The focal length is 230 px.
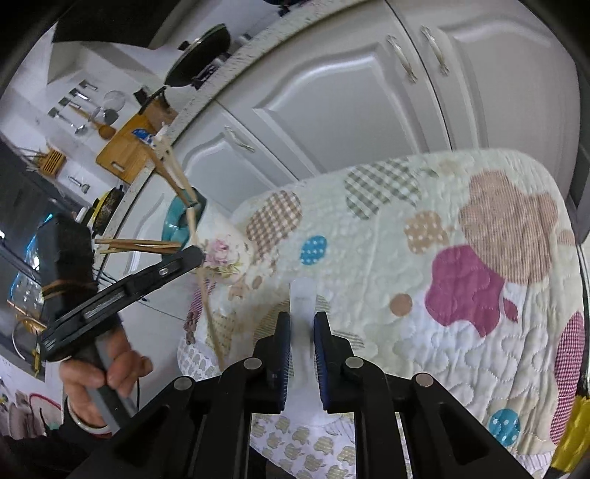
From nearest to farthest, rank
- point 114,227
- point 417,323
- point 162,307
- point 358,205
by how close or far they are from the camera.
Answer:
point 417,323
point 358,205
point 114,227
point 162,307

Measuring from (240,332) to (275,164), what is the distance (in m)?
0.488

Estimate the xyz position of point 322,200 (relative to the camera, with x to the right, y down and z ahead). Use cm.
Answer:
(3.6, -8.7, 31.6)

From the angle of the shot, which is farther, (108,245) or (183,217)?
(183,217)

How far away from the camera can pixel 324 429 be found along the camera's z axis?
0.548ft

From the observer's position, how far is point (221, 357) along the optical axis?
29.6 cm

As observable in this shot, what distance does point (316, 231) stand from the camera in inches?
11.64

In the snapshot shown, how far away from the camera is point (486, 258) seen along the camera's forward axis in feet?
0.484

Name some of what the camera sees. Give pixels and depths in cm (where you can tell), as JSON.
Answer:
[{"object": "cup", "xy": [218, 247], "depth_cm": 30.9}, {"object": "wooden cutting board", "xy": [129, 147], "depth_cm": 79.2}, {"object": "quilt", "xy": [460, 258], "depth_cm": 16.5}, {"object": "chopstick", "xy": [207, 313]}, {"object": "clear plastic utensil handle", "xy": [302, 294]}]

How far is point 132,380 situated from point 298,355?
7.02 inches

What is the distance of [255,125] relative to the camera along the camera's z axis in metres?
0.487

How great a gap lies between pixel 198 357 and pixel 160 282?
22.9 cm

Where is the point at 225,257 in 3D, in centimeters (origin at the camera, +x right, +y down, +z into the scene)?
(-10.6, -0.6, 32.3)

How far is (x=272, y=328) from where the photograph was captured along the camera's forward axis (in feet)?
0.869

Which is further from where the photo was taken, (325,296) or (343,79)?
(343,79)

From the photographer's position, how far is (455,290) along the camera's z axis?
0.518 ft

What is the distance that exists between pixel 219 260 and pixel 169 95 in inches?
46.07

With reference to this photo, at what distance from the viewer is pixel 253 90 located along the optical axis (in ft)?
1.281
